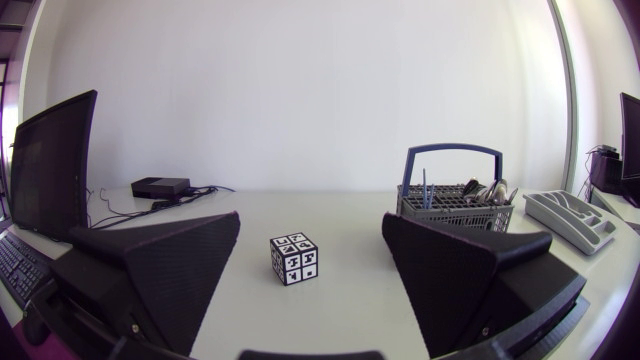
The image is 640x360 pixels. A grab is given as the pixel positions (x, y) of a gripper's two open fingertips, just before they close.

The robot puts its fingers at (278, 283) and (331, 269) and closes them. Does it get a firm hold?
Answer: No

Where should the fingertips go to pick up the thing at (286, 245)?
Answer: [[268, 260], [320, 258]]

